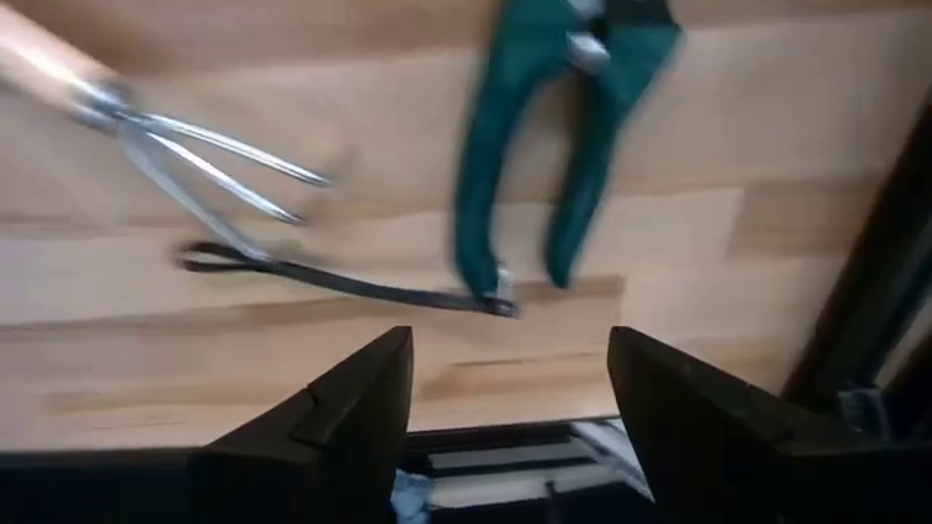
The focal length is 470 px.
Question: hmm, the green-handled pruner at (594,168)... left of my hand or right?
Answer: Right.

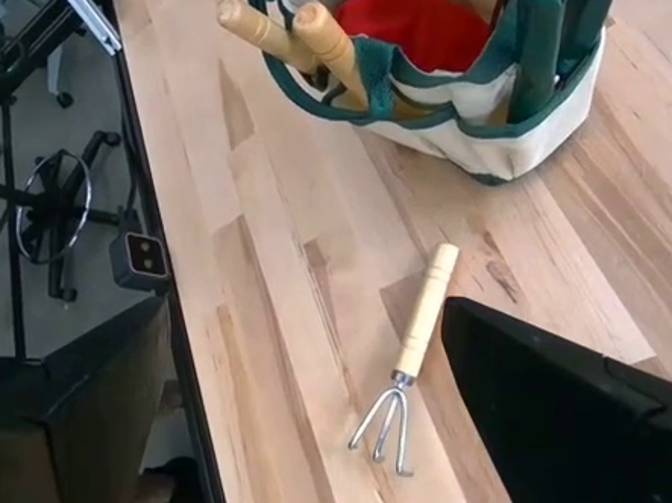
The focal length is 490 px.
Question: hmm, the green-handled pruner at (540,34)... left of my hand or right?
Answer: Right.

